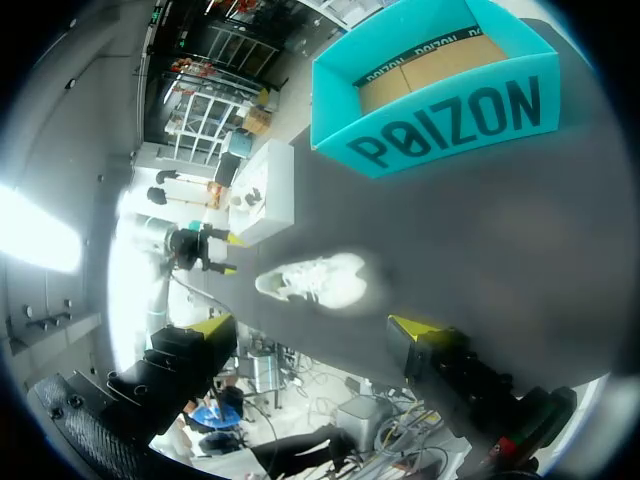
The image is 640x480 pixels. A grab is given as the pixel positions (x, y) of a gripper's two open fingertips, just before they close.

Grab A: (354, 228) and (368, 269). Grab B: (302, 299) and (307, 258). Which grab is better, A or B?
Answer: B

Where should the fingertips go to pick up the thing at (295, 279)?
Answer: [[303, 259], [306, 301]]

